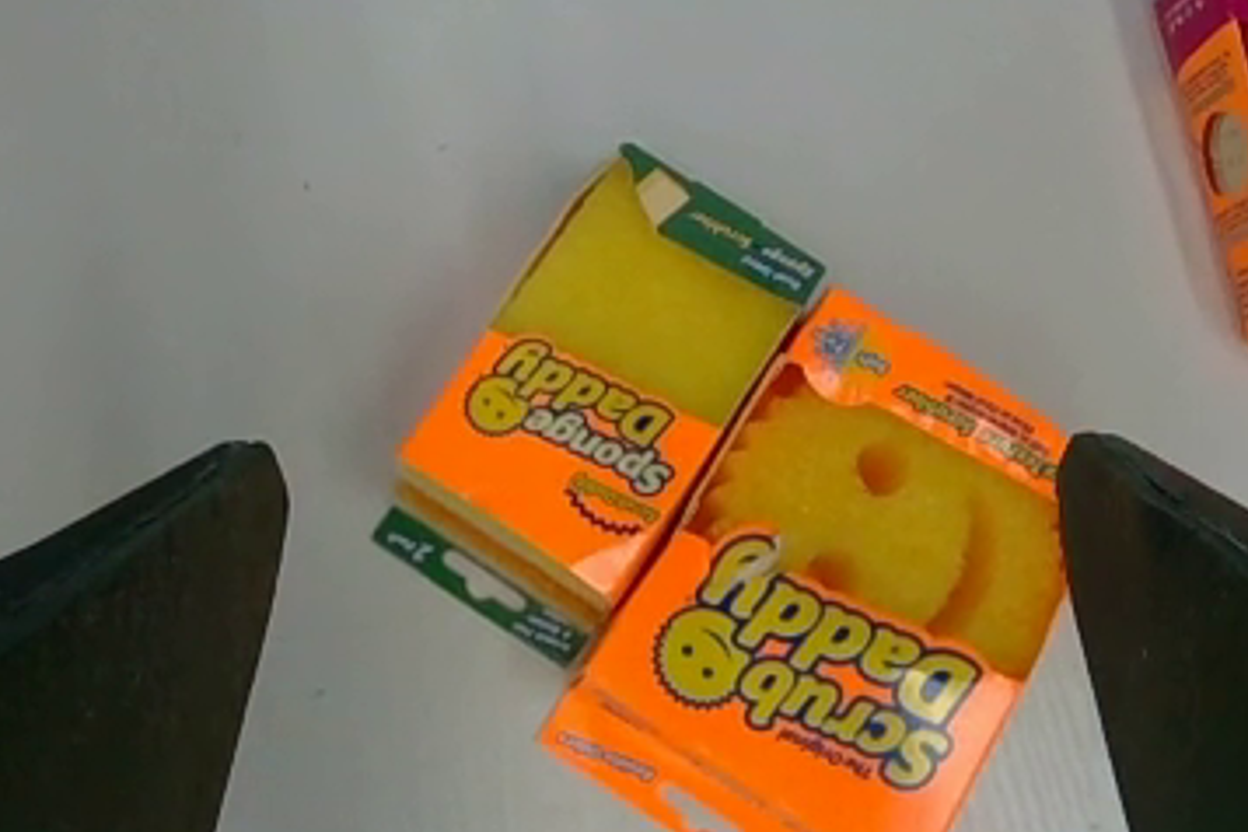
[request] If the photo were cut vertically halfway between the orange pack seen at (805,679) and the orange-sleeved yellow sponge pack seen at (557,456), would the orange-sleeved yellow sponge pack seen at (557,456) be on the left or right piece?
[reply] Left
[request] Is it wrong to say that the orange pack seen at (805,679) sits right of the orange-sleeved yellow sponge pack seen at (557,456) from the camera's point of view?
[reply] No
